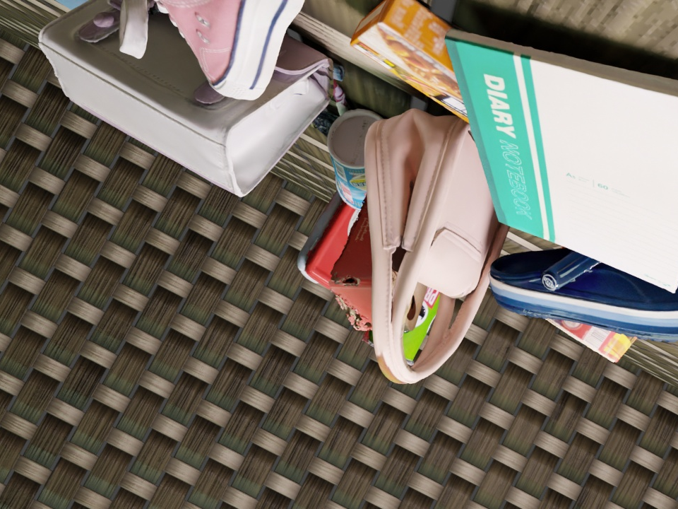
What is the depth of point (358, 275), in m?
0.633
